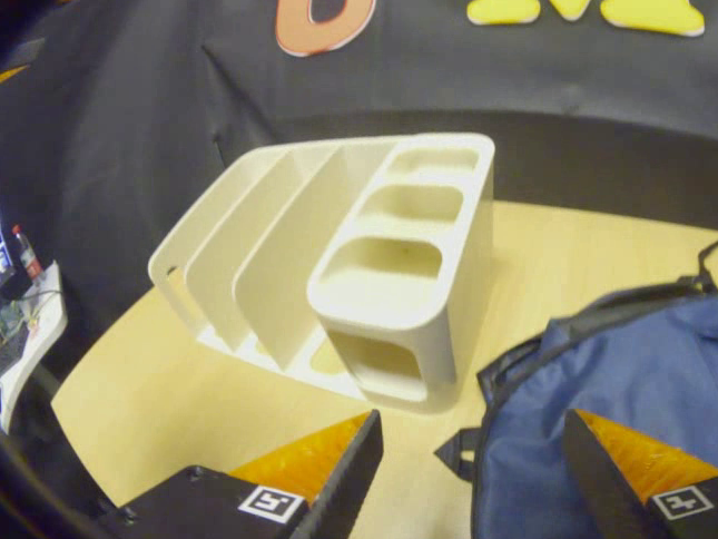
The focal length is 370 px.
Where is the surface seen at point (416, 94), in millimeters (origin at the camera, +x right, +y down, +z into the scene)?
(83, -366, 602)

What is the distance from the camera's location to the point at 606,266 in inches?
16.41

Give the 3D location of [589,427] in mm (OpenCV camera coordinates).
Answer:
(82, 67, 104)

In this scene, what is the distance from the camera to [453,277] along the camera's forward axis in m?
0.231

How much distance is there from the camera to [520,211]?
59.9 cm

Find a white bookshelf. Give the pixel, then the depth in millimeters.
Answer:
(361,246), 303 millimeters

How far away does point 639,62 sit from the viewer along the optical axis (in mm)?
334

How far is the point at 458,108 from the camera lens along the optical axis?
1.875 feet

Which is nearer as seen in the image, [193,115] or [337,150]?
[337,150]

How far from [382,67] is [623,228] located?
55.2 centimetres

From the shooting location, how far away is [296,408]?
1.251 ft

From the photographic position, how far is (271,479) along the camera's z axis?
9.1 cm

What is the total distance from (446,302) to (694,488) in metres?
0.182

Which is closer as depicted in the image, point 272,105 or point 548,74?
point 548,74

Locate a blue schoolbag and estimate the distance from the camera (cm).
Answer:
[717,391], 17.0 cm

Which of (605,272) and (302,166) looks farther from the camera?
(302,166)

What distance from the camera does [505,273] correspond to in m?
0.465

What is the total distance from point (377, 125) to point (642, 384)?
67.2 cm

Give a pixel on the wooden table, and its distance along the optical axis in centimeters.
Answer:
(205, 413), 41.9 centimeters

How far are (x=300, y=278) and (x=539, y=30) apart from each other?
1.774ft
